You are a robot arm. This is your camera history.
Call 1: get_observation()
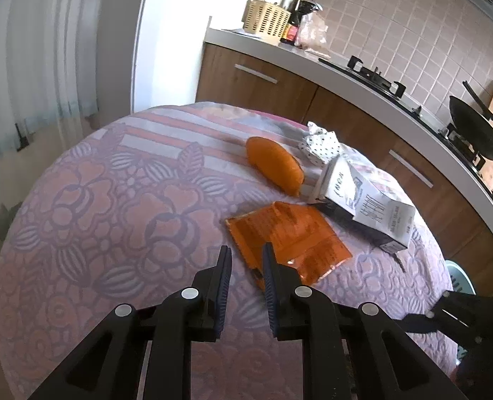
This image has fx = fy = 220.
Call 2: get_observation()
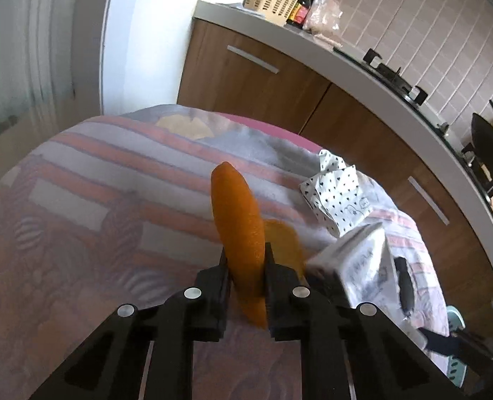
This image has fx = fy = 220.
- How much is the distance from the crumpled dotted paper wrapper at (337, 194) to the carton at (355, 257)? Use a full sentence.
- Measured in 3D, the distance from the crumpled dotted paper wrapper at (337, 194) to the carton at (355, 257) is 0.095 m.
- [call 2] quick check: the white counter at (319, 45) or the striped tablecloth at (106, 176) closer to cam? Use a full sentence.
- Of the striped tablecloth at (106, 176) and the white counter at (319, 45), the one nearer the lens is the striped tablecloth.
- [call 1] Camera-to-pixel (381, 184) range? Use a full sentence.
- The depth at pixel (381, 184) is 0.313 m.
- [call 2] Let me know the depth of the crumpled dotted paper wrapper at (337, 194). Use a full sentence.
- Measured from the camera, the crumpled dotted paper wrapper at (337, 194) is 0.197 m away.
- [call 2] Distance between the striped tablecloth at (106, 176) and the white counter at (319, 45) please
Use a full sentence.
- The segment joining the striped tablecloth at (106, 176) and the white counter at (319, 45) has a length of 0.394 m.
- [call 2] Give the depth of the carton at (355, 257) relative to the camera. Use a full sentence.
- The depth of the carton at (355, 257) is 0.113 m.
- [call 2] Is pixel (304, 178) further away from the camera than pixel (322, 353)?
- yes
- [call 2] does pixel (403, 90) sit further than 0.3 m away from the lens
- yes
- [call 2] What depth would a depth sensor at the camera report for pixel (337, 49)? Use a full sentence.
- The photo places pixel (337, 49) at a depth of 0.359 m.
